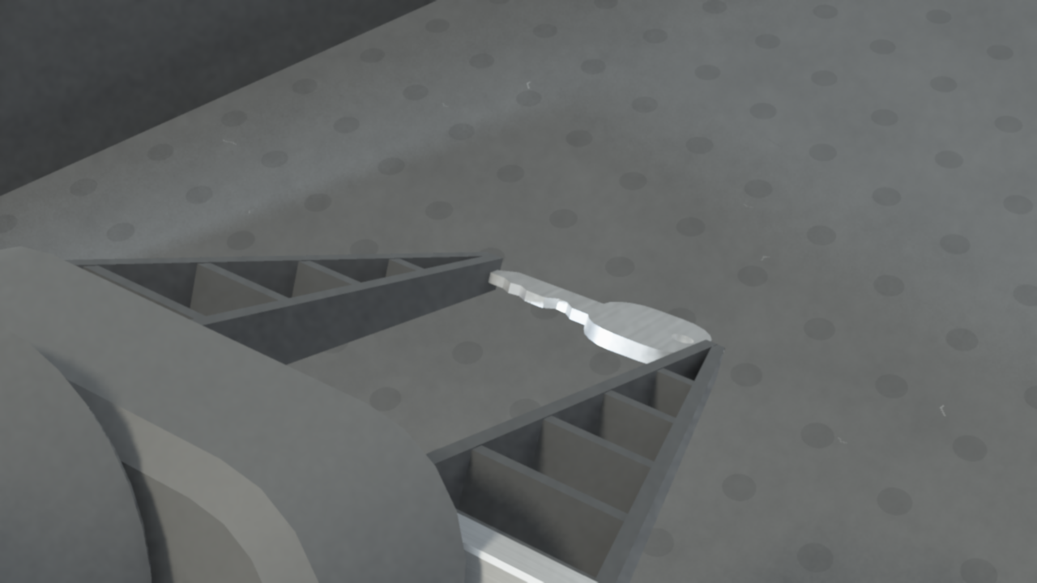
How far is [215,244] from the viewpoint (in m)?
0.669

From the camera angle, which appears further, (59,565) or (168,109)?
(168,109)

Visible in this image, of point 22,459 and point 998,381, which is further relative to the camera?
point 998,381

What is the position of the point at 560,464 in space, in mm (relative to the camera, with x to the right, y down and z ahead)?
(6, 23, 201)

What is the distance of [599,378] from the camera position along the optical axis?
0.601 metres

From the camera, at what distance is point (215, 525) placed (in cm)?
13.6

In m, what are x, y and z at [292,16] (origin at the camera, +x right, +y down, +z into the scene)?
(-0.124, -0.152, 0.827)

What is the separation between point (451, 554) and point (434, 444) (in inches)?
16.94

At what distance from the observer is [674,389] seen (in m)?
0.232

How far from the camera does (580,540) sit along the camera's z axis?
0.180 m

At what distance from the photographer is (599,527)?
17.8 cm

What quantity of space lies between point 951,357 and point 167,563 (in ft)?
1.651

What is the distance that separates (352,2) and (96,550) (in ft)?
2.433

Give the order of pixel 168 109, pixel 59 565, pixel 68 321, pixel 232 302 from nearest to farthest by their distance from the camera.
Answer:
pixel 59 565 → pixel 68 321 → pixel 232 302 → pixel 168 109

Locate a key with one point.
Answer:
[609,320]

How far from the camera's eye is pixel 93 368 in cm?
15.1

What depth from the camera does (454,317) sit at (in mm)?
629

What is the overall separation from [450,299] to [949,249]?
0.430m
